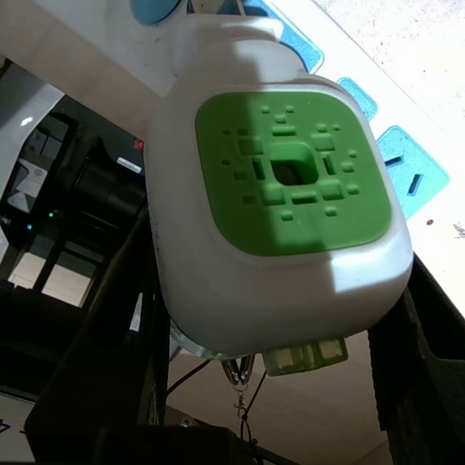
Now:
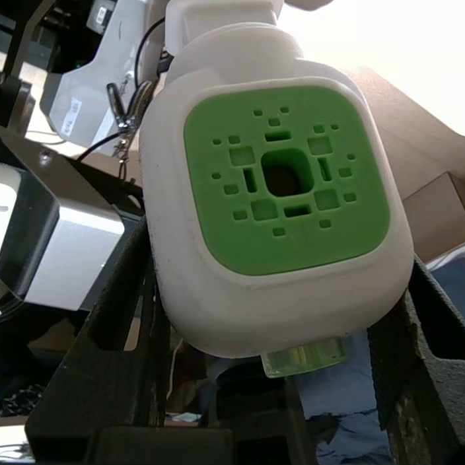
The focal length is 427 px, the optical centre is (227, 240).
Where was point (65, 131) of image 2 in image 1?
hidden
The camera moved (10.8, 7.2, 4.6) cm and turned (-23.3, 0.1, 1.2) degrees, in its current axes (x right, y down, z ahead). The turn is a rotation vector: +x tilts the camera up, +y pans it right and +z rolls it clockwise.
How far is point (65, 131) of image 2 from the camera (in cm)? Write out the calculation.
In image 1: hidden, so can't triangulate
Depth: about 90.7 cm
